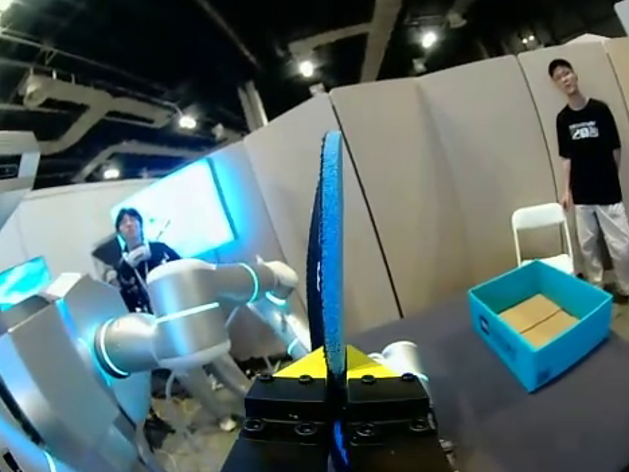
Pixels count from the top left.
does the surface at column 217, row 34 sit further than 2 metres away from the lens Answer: Yes
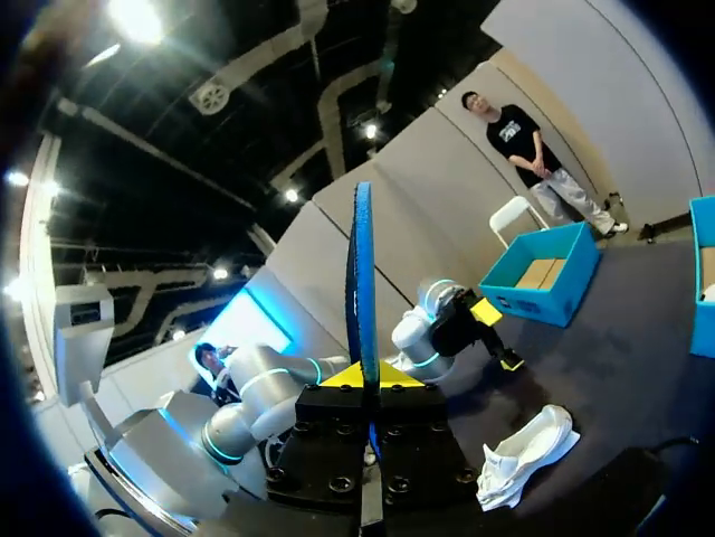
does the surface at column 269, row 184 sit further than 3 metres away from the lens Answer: Yes
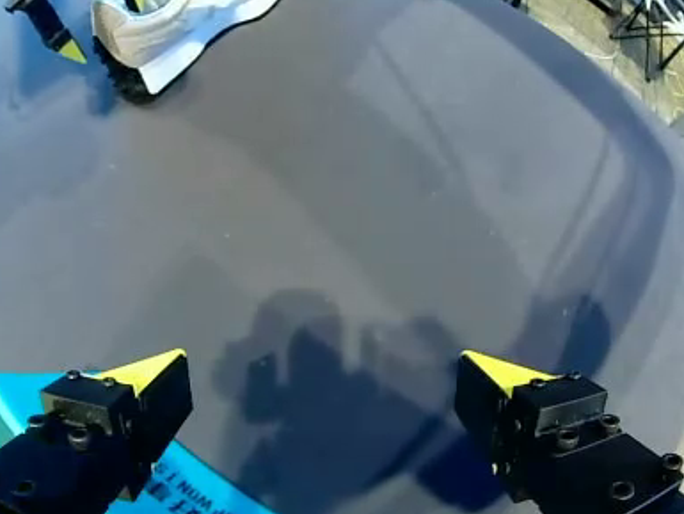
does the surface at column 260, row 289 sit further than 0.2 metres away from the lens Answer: Yes
